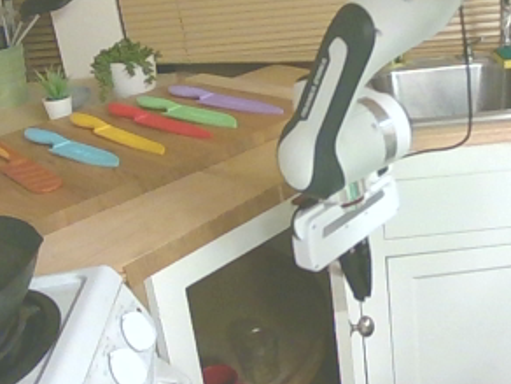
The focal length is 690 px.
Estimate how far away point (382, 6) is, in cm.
70.3
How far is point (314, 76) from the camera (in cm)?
76.4
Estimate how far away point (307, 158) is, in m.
0.798
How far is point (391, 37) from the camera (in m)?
0.711
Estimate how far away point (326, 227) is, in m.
0.953
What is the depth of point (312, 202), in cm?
94.4
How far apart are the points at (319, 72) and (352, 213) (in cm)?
29.4
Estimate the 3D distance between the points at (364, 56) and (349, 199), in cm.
28.7
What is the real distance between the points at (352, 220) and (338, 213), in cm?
3.2
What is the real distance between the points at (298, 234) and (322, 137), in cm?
20.1
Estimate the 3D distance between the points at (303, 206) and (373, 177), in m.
0.118
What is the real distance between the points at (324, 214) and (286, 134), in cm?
16.9
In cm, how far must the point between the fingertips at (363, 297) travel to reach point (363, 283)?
3.2
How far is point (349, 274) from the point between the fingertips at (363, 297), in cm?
5.1
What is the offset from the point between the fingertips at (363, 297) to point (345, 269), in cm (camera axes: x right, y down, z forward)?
-2.6, -4.7, -2.8
